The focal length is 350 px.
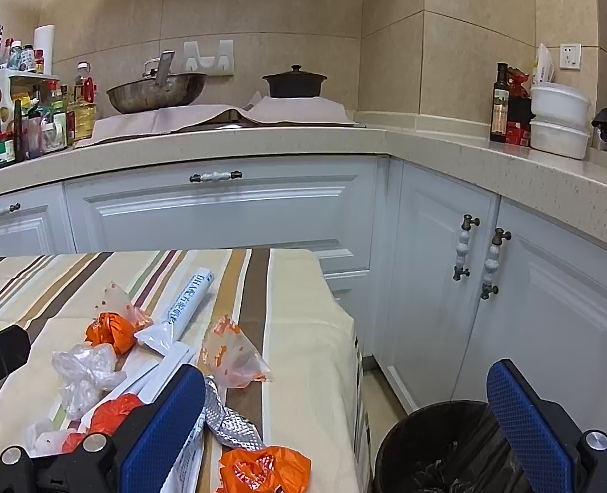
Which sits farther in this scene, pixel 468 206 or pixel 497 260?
pixel 468 206

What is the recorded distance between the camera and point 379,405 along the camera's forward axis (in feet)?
3.213

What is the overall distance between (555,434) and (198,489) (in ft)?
0.695

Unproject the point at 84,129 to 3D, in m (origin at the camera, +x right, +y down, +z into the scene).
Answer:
(-0.715, -0.381, 0.923)

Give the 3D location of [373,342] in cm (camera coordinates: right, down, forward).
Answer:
(21.6, 30.0, 105.1)

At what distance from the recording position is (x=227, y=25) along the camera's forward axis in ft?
3.618

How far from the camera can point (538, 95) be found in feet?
2.352

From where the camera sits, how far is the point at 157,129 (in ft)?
2.487

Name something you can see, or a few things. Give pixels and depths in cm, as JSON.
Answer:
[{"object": "black-lined bin", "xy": [460, 492], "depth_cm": 38.3}, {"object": "table", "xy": [329, 344], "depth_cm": 33.0}, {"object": "L-shaped counter", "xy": [597, 190], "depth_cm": 27.0}, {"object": "dark pot", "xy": [295, 84], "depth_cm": 96.8}, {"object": "wok", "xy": [155, 93], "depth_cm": 82.9}]

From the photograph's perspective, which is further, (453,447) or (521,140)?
(521,140)

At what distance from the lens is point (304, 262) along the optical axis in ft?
1.697

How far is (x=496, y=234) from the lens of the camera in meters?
0.456

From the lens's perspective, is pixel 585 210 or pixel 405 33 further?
pixel 405 33

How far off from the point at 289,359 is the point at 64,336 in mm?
270

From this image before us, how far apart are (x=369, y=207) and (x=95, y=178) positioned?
0.683 meters

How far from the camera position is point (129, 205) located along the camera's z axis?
0.751m

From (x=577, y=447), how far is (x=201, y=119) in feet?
2.781

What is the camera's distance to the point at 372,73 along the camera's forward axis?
3.755ft
